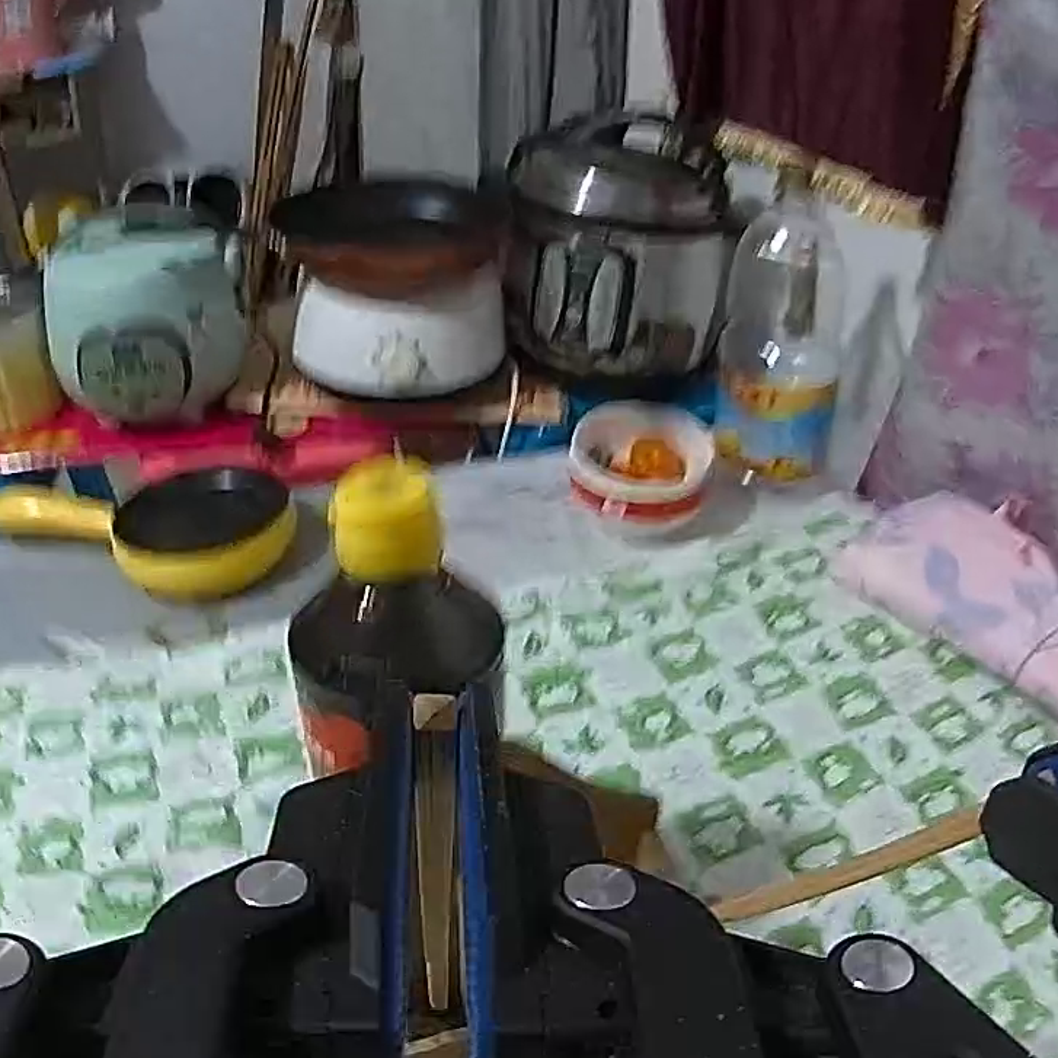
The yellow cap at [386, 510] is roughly 3 cm across.
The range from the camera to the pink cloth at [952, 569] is 57 cm.
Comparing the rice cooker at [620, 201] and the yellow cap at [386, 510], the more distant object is the rice cooker.
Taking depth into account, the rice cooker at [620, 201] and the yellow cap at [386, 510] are 69 cm apart.
